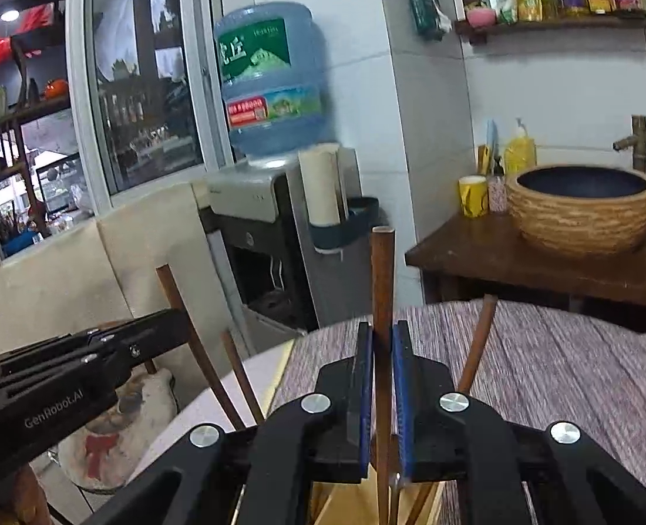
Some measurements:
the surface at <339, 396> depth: 3.3 inches
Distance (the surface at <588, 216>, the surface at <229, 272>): 38.1 inches
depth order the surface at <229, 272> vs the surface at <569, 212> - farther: the surface at <229, 272>
